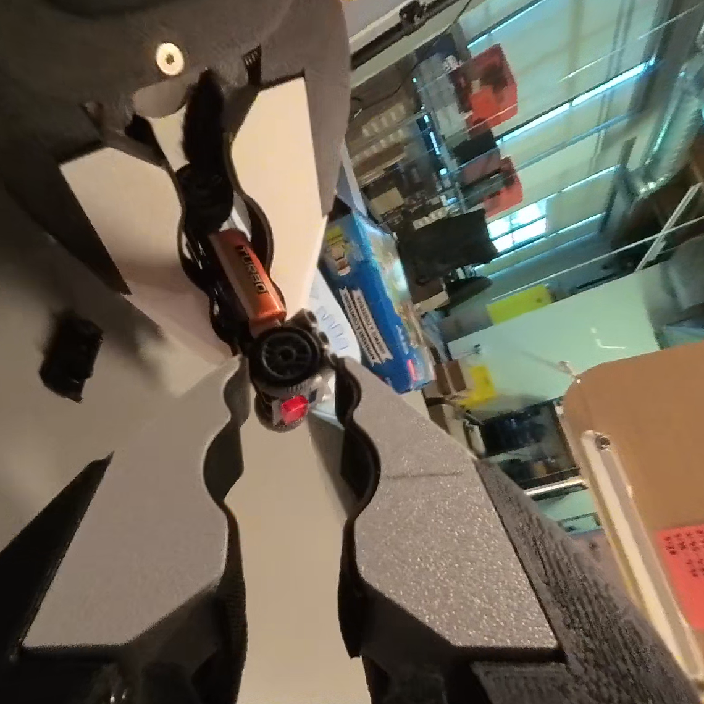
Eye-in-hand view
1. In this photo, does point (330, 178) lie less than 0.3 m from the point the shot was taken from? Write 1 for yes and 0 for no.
1
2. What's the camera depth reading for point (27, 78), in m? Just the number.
0.106
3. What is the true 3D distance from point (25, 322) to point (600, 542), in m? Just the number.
4.226
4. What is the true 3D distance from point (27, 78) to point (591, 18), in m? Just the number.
5.464
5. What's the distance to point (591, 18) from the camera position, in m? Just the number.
4.558
